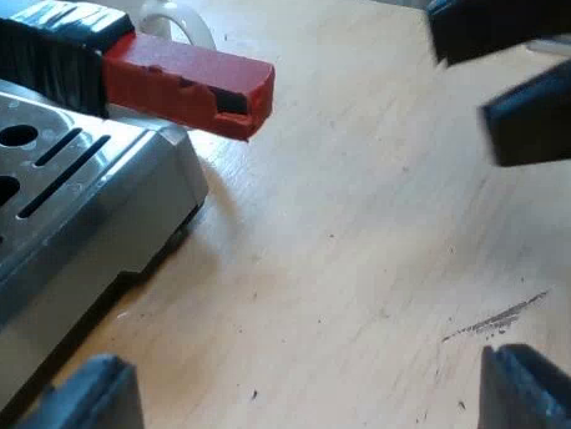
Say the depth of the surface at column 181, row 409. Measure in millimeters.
Approximately 306 millimeters
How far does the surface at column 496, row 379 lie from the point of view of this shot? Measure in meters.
Approximately 0.108 meters
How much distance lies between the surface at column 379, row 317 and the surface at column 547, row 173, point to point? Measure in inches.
Approximately 6.1 inches
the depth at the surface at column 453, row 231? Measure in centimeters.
Approximately 39.6 centimeters
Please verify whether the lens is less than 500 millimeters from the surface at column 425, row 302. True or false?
True
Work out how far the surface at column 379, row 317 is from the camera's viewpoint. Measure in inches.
Approximately 13.7 inches
